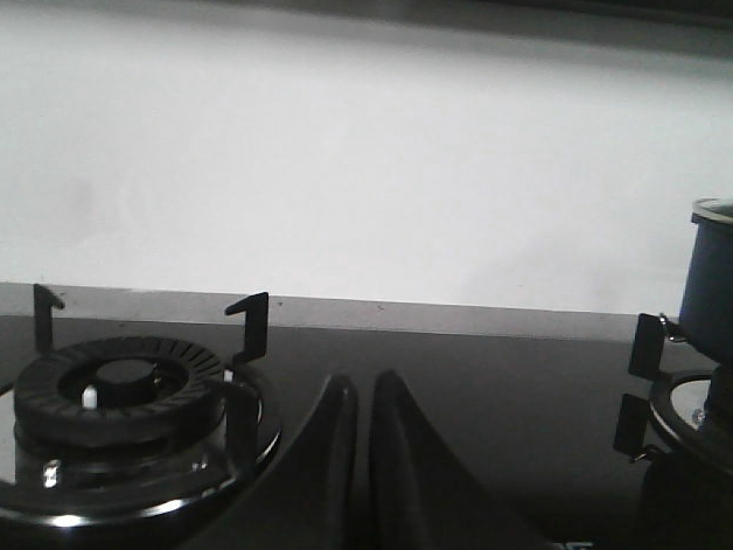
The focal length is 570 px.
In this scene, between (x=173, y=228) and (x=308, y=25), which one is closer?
(x=308, y=25)

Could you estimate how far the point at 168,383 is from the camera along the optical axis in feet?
1.14

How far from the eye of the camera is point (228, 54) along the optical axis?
522 millimetres

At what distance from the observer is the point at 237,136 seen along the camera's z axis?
546 millimetres

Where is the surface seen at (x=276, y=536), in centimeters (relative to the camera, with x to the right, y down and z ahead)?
(-0.9, 2.6, 6.0)

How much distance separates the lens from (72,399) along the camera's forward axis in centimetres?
31.1

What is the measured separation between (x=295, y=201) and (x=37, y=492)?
1.185 ft

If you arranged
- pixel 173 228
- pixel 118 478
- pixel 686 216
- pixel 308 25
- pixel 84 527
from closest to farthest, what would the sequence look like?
1. pixel 84 527
2. pixel 118 478
3. pixel 308 25
4. pixel 173 228
5. pixel 686 216

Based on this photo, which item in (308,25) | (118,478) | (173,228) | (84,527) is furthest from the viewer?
(173,228)

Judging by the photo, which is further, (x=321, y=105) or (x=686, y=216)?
(x=686, y=216)

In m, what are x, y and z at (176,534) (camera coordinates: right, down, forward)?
(-0.084, 0.115, 0.263)

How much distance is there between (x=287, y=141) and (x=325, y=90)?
60mm

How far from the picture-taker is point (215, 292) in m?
0.59

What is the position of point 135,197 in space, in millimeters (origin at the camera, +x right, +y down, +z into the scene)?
(-221, -74, 553)

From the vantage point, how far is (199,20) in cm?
51.0

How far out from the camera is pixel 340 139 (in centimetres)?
55.9

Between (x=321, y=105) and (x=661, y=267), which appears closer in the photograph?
(x=321, y=105)

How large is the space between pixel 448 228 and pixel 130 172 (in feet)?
1.05

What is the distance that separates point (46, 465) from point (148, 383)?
63 mm

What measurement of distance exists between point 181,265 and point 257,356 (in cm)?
21.0

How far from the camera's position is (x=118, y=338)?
372mm

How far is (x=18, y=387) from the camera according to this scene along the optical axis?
0.991 ft

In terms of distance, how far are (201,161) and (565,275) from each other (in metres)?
0.40
